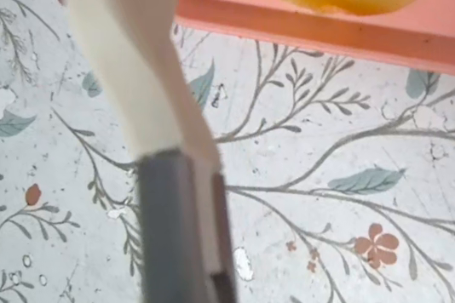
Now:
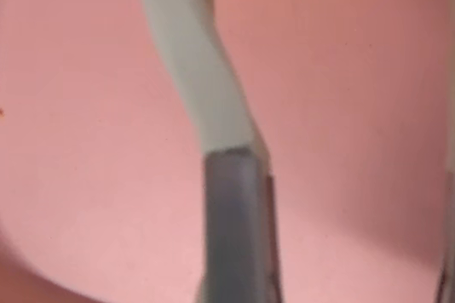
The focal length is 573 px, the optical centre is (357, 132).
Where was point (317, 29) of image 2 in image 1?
out of view
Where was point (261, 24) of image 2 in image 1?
out of view
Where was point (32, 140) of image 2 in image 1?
out of view
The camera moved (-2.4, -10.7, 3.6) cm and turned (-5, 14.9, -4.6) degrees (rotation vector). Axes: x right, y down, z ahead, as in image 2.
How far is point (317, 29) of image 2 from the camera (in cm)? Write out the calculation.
Same point in image 1: out of view, so can't triangulate
Depth by eye ≈ 12.7 cm
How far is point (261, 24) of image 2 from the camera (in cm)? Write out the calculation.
Same point in image 1: out of view, so can't triangulate
Depth by eye ≈ 12.8 cm
